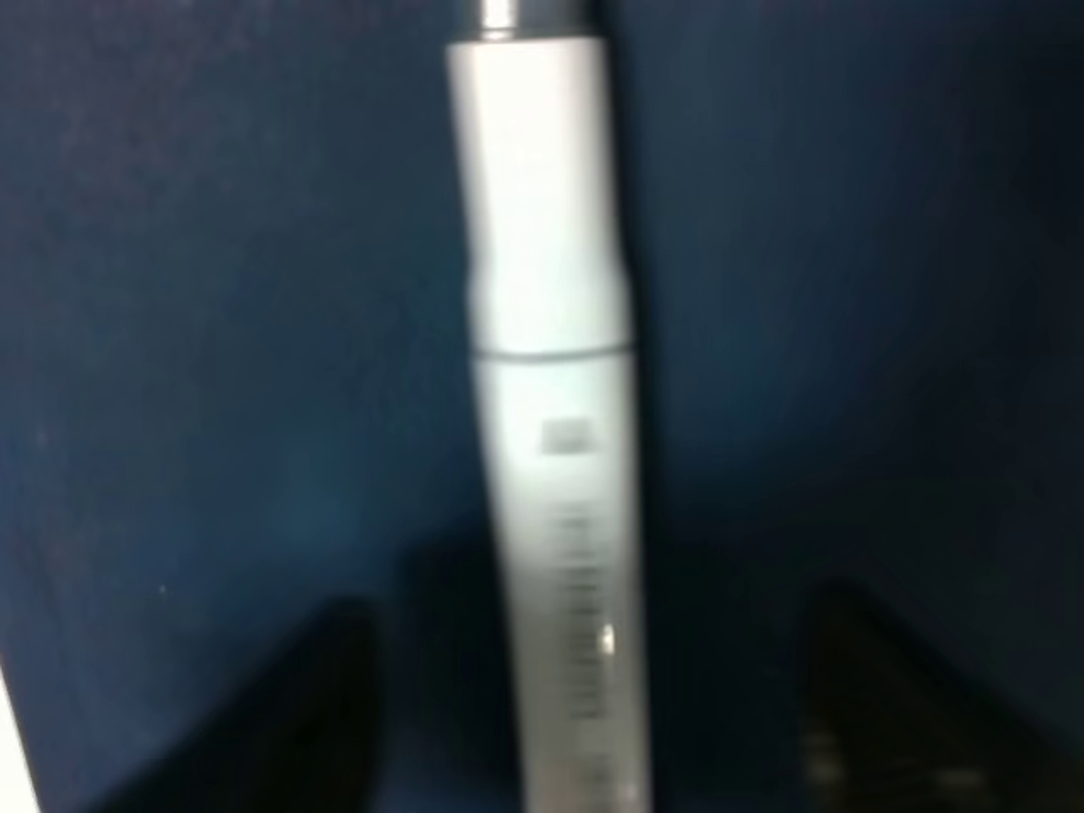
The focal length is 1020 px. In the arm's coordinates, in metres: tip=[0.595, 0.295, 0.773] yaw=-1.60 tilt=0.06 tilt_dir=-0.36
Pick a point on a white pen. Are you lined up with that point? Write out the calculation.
White pen: at (551, 317)
Where the gripper would land: (578, 658)
Gap right in the picture ~ -0.003 m
Gap up in the picture ~ 0.042 m
Picture right, in the arm's axes = (cos(yaw), sin(yaw)) = (cos(-1.60), sin(-1.60)) = (-0.029, -1.000)
Picture up, in the arm's axes = (-sin(yaw), cos(yaw)) = (1.000, -0.029)
Move = gap right * picture right + gap up * picture up = -0.003 * (-0.029, -1.000) + 0.042 * (1.000, -0.029) = (0.042, 0.002) m
New position = tip + move = (0.595, 0.295) + (0.042, 0.002) = (0.637, 0.297) m
Length of the move = sqrt(0.042**2 + 0.002**2) = 0.042 m
Lined up (within 0.02 m)? 0.042 >= 0.02, so no
